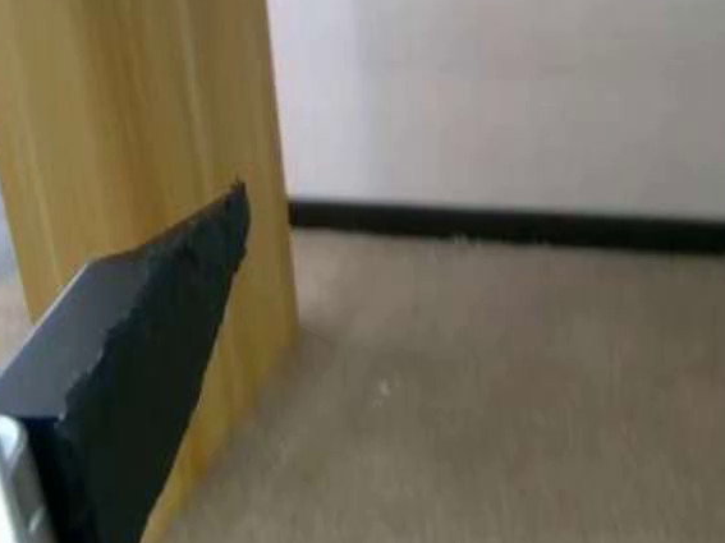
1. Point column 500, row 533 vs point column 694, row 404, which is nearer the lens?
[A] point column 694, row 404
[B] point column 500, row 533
[B]
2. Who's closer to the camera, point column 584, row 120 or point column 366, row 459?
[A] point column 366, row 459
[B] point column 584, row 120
[A]
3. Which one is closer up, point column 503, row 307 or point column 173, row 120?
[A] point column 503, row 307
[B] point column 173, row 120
[B]
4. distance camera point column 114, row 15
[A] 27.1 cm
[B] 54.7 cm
[B]
